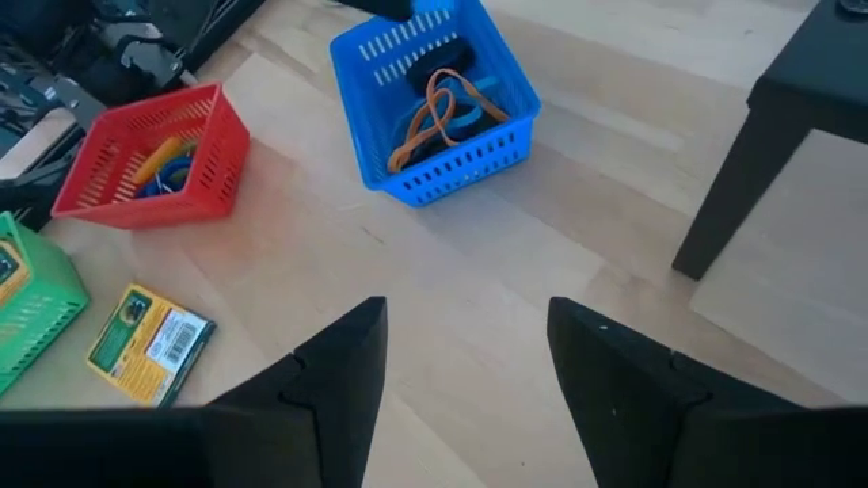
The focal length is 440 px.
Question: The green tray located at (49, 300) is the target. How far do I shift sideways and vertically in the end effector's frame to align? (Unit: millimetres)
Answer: Left: 333 millimetres / down: 119 millimetres

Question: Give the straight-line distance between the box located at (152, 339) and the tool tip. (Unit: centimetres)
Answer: 32.7 centimetres

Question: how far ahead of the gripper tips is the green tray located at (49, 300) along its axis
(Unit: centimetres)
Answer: 22.9 centimetres

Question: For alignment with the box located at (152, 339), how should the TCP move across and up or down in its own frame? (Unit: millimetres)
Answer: Left: 227 millimetres / down: 134 millimetres

